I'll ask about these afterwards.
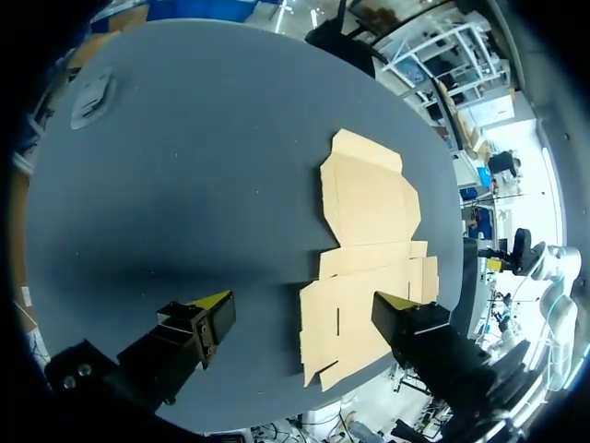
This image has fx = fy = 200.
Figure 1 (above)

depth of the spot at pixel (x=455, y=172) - 2593 mm
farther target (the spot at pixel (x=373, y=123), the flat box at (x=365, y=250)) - The spot at pixel (x=373, y=123)
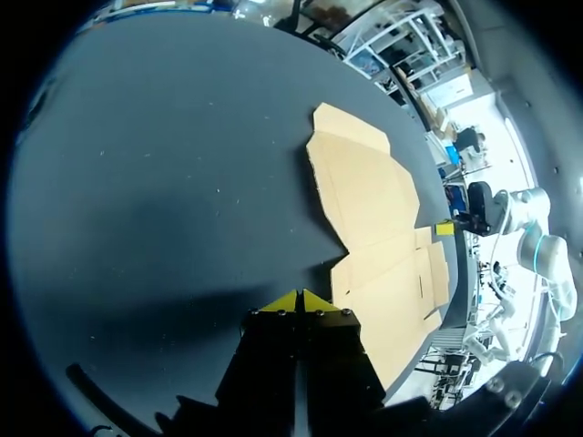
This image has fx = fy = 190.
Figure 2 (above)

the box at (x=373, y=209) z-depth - 227 mm
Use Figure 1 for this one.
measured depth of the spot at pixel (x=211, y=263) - 179 mm
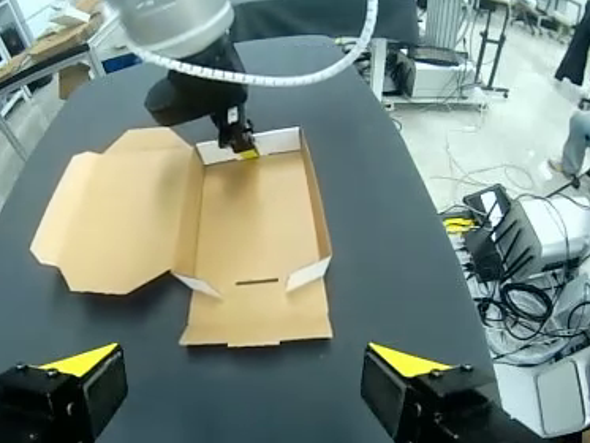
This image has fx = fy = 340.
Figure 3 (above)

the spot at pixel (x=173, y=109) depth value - 332 mm
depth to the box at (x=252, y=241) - 375 mm
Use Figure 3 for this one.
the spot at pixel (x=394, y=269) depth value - 345 mm
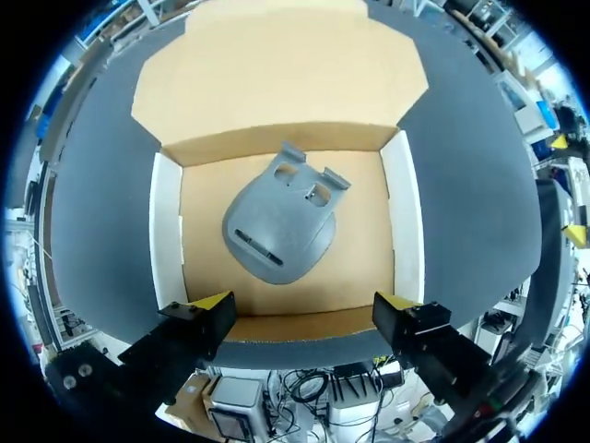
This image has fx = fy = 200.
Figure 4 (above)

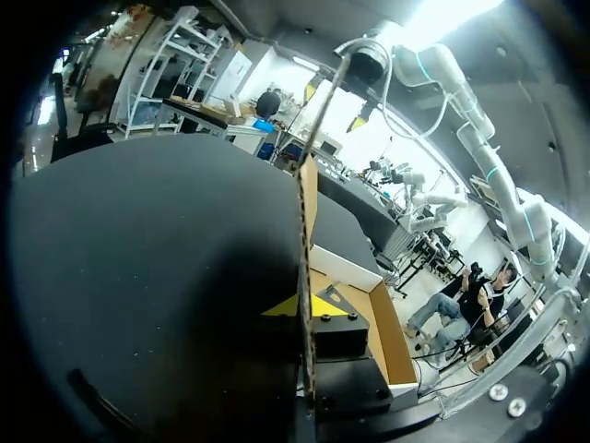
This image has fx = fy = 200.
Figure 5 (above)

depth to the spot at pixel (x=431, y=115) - 3259 mm
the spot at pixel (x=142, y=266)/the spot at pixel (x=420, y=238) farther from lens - The spot at pixel (x=420, y=238)
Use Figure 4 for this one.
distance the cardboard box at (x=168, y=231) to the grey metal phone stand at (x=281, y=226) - 107 mm
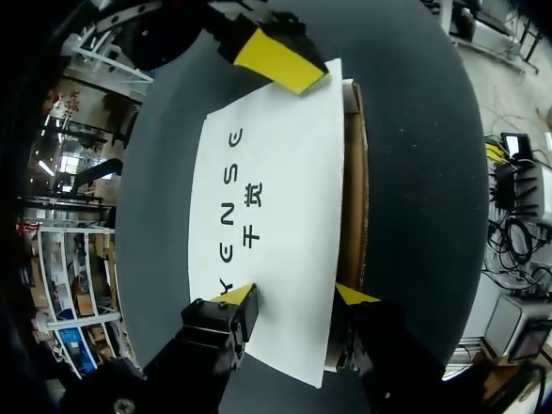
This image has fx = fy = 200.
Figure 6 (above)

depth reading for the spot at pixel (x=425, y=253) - 112 mm
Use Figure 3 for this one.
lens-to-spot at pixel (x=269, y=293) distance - 333 mm
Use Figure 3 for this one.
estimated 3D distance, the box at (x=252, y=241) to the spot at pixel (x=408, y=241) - 180 mm
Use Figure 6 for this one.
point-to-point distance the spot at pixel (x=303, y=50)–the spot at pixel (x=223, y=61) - 260 mm
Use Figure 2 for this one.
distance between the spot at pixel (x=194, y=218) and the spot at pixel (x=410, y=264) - 302 mm
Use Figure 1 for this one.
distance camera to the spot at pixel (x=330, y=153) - 268 mm
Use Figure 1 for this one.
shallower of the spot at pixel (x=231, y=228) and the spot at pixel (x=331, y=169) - The spot at pixel (x=231, y=228)
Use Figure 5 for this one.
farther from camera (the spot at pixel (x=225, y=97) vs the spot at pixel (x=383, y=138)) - The spot at pixel (x=383, y=138)
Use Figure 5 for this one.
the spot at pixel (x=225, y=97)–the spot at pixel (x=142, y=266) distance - 4250 mm
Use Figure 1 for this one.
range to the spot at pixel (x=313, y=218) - 243 mm
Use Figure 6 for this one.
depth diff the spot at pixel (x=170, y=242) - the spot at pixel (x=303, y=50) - 178 mm
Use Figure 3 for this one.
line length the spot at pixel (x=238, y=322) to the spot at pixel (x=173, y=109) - 236 mm
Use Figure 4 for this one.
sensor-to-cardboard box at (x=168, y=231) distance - 147 mm
